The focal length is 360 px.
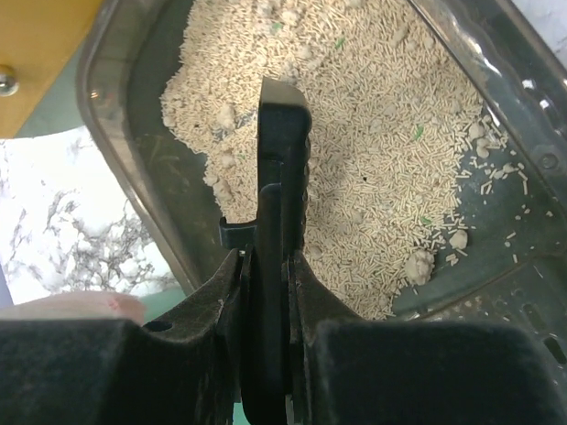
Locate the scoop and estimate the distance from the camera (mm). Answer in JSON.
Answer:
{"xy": [280, 155], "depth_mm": 177}

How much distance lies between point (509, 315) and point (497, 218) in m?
0.06

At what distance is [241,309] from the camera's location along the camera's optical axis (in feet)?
0.32

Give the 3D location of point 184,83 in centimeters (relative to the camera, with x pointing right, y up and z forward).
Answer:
(-8.9, 11.5, 32.1)

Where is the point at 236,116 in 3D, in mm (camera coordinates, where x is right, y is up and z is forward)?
(-40, 82, 308)

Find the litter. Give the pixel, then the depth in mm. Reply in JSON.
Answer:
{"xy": [385, 128], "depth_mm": 241}

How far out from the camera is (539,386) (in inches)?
1.20

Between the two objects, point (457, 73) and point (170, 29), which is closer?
point (457, 73)

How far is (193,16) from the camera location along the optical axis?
0.937 ft

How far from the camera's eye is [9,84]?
0.891 ft

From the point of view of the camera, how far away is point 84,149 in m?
0.47

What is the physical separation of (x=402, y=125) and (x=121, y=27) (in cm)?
20.5

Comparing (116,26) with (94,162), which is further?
(94,162)

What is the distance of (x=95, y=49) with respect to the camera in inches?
9.47

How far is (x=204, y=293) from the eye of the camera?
10.0 cm

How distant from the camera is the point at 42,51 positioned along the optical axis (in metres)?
0.27

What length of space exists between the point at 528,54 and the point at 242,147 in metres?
0.22

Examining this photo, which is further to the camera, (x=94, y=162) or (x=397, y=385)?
(x=94, y=162)

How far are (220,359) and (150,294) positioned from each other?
1.283 ft
